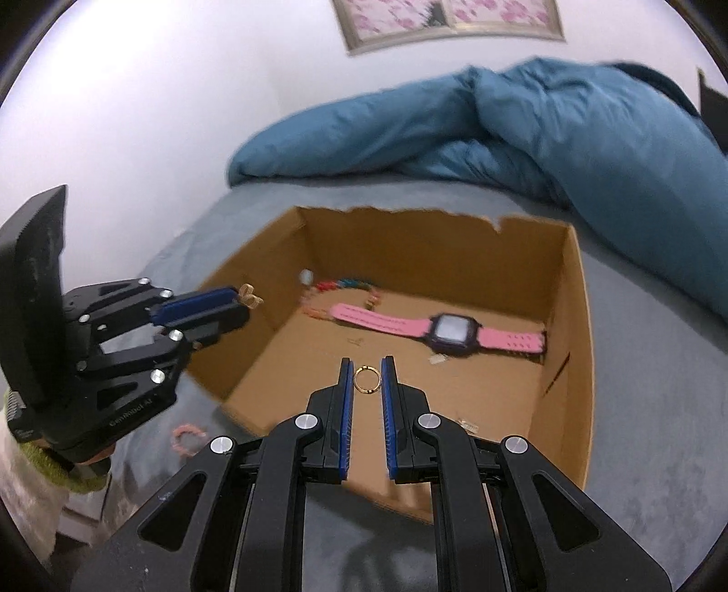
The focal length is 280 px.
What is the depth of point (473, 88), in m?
0.396
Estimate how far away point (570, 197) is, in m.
0.304
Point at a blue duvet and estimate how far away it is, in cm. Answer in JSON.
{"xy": [466, 130], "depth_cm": 48.0}
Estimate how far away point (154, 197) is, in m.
1.042
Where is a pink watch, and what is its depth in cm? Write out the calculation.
Pixel: (448, 334)
Endpoints: (434, 351), (439, 314)
Apparent size = √((439 - 434)² + (351 - 314)²) = 37 px
True size ≈ 3.6 cm
Distance from the camera = focal length · true size / apparent size = 280 · 3.6 / 37 = 27.2 cm
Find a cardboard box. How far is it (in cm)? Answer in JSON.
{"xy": [517, 276], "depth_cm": 23.9}
